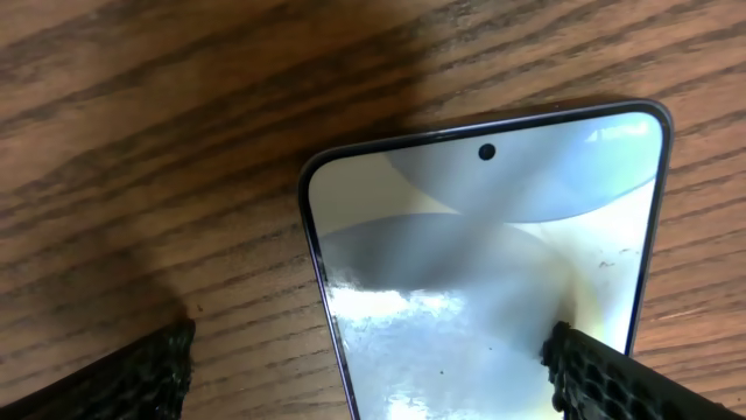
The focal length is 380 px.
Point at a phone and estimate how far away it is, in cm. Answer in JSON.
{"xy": [491, 233], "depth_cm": 8.2}
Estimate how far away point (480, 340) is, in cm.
9.4
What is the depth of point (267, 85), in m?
0.07
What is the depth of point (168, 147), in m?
0.08
